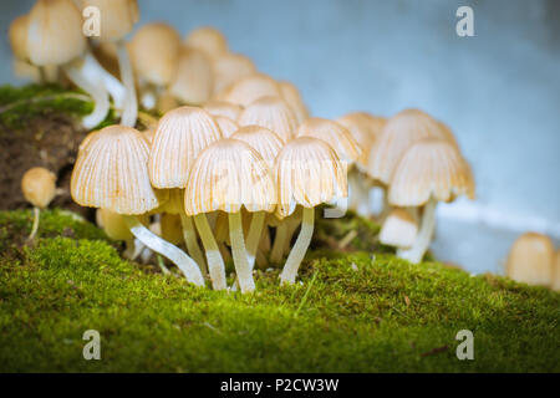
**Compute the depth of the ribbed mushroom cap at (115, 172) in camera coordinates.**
7.1 inches

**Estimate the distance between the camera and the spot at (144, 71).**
9.7 inches

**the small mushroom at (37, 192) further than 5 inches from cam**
yes

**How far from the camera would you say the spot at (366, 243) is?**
10.5 inches

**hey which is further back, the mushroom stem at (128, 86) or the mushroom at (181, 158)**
the mushroom stem

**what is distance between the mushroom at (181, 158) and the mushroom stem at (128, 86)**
2.5 inches

